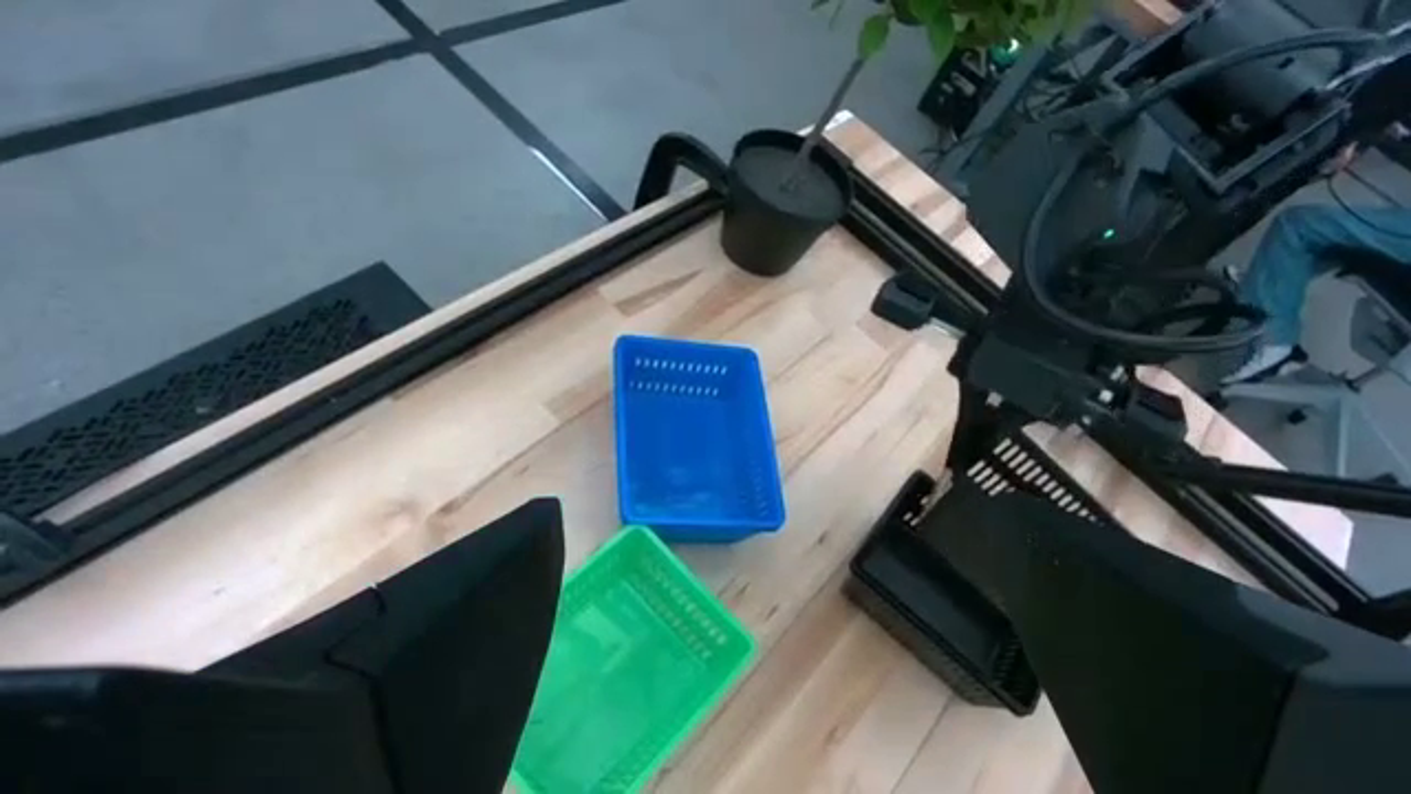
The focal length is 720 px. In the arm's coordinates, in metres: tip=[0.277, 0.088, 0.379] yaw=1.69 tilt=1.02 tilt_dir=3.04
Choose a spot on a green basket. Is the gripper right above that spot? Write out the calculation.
Green basket: at (649, 649)
Going straight down, the gripper lands: below the image
Offset right in the image: about 0.077 m
Offset up in the image: about 0.102 m
Image right, in the arm's axes = (cos(yaw), sin(yaw)) = (cos(1.69), sin(1.69)) = (-0.119, 0.993)
Image up, in the arm's axes = (-sin(yaw), cos(yaw)) = (-0.993, -0.119)
Move = offset right * image right + offset up * image up = 0.077 * (-0.119, 0.993) + 0.102 * (-0.993, -0.119) = (-0.110, 0.064) m
Goal = tip + move = (0.277, 0.088) + (-0.110, 0.064) = (0.167, 0.152) m
Distance to move = sqrt((-0.110)^2 + 0.064^2) = 0.127 m
Lined up (within 0.02 m)? 0.127 >= 0.02, so no
